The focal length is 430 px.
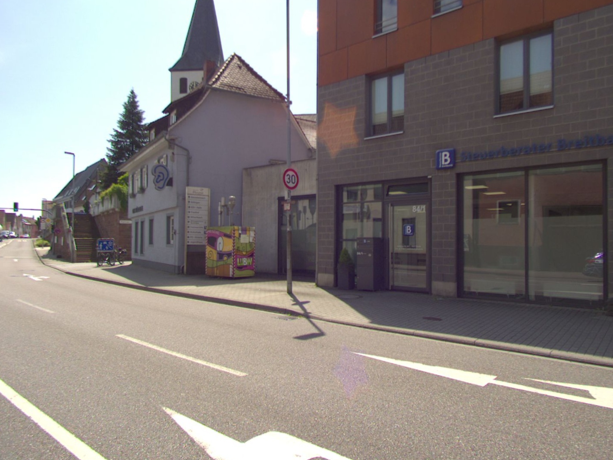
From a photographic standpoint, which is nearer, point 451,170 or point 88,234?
point 451,170

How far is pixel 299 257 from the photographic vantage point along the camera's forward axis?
1888 cm

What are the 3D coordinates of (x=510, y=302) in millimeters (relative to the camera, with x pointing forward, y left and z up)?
(9507, -4440, -1529)

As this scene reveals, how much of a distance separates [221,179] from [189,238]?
2.94 m

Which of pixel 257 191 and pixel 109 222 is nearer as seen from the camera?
pixel 257 191

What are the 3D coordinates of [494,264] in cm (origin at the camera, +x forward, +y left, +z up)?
(1022, -439, -79)

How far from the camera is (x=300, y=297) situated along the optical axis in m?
10.4

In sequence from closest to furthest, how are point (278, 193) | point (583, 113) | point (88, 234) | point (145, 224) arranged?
point (583, 113) → point (278, 193) → point (145, 224) → point (88, 234)

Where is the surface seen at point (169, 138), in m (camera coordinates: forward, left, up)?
(17.63, 5.68, 3.67)

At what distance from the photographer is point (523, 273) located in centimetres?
984

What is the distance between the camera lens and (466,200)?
1072cm

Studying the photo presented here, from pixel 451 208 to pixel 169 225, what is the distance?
42.2ft

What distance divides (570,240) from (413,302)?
3.49m

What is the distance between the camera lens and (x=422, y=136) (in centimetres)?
1112

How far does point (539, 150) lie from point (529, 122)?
2.15 feet

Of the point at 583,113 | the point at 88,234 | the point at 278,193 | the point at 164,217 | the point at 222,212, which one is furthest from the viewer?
the point at 88,234

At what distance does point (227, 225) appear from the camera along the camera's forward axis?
15.7 metres

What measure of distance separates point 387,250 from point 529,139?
4.32 m

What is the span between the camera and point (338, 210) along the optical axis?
12897 millimetres

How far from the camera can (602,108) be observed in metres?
8.73

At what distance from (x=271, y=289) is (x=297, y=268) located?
24.2ft

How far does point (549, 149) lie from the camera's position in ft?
30.5

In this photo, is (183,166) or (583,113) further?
(183,166)
